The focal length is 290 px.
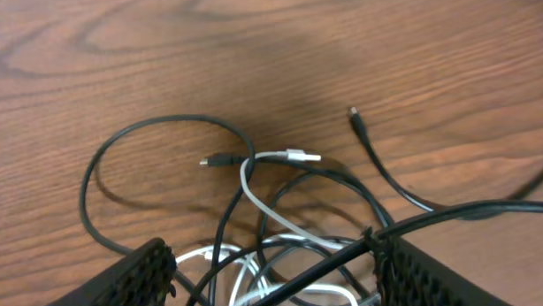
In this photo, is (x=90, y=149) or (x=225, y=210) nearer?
(x=225, y=210)

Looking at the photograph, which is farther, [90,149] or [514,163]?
[90,149]

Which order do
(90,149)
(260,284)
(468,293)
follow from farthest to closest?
(90,149), (260,284), (468,293)

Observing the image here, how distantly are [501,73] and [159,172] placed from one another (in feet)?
1.008

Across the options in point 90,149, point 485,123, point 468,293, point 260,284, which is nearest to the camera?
point 468,293

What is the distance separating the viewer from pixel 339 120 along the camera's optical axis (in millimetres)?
244

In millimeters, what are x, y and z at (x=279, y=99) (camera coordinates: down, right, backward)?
(-47, 7, -254)

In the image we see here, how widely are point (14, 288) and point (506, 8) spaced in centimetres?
48.5

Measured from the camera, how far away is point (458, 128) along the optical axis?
0.233 m

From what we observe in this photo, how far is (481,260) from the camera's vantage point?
20.3 cm

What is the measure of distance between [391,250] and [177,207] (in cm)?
18.4

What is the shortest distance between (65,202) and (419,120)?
0.999ft

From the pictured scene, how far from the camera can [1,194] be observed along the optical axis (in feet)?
0.816

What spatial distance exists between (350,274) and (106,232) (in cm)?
19.3

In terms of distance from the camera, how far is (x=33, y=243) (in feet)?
0.766

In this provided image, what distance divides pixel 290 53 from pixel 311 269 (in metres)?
0.187

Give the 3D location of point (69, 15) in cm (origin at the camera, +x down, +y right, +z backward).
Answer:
(-14.4, -21.2, -30.2)

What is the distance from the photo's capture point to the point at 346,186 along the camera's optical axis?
226 mm

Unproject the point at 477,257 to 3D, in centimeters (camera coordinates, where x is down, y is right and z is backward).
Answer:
(7.6, 15.0, -20.4)

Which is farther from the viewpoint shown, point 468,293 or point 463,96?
point 463,96

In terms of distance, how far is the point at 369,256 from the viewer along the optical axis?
0.210 metres

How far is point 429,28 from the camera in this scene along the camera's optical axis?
264 millimetres

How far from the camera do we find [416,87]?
9.73 inches
